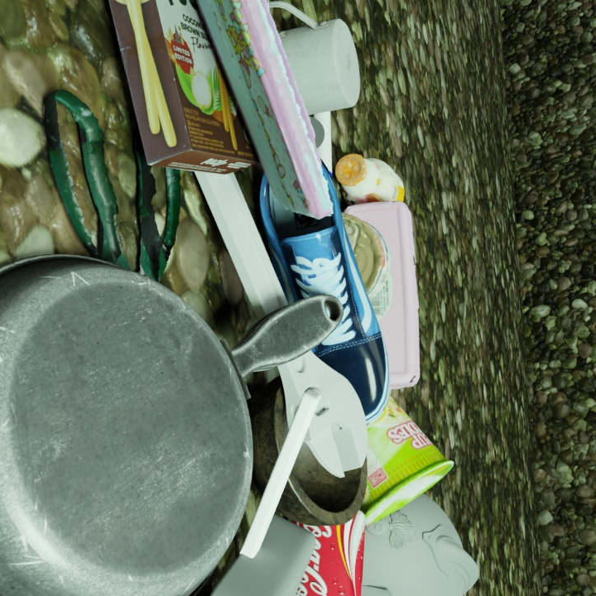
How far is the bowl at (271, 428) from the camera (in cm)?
58.7
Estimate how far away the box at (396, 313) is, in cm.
82.8
